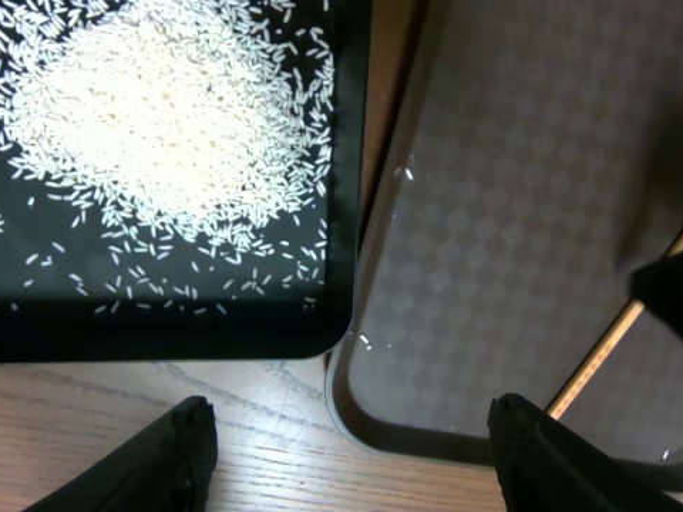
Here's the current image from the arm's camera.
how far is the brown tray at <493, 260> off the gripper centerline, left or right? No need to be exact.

Right 3 inches

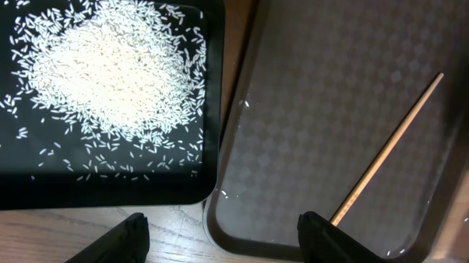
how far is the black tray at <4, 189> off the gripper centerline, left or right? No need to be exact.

Left 8 inches

